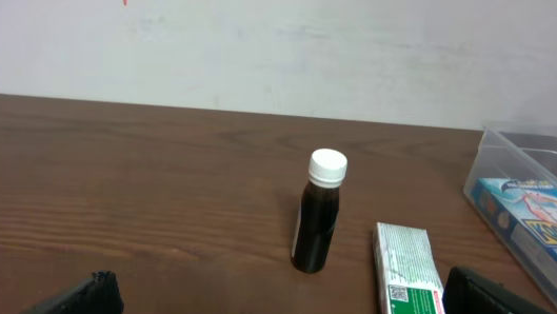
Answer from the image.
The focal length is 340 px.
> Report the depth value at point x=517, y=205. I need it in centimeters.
around 35.7 cm
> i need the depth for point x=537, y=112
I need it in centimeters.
around 63.7 cm
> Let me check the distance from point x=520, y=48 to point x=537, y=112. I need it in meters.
around 0.138 m
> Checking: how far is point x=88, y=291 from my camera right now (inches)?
around 3.1 in
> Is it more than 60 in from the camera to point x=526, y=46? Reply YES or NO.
NO
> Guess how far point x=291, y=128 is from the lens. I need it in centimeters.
around 57.8 cm
